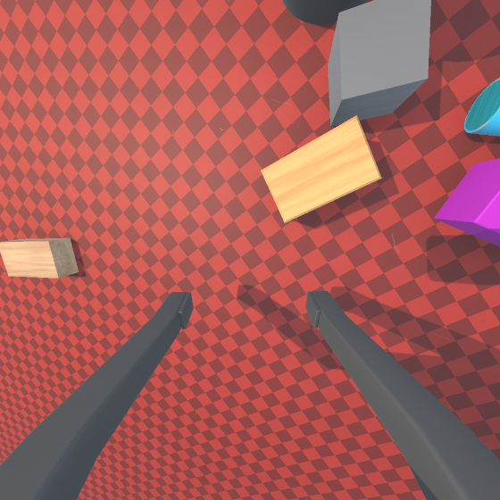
wrist cam says up or down from the tool axis for the block near 378,57?
=> up
gripper to the block near 378,57: go left or go right?
=> right
Fingertips: closer than 5 inches to the block near 38,257? True or false?
=> false
For a straight-on approach to the spot at pixel 487,11, what lateral and vertical repositioning does the gripper need first? I need it in inches.
=> 4.3 inches to the right / 5.4 inches up
What's the approach distance from the fingertips to the block near 321,170? I need it in inches.
=> 0.3 inches
What left-right and up-down translation of the end effector aligns it with the block near 321,170, leaving depth alone? I need it in inches.
=> 1.4 inches to the right / 2.8 inches up
Is the spot at pixel 204,126 left or right of the robot hand?
=> left
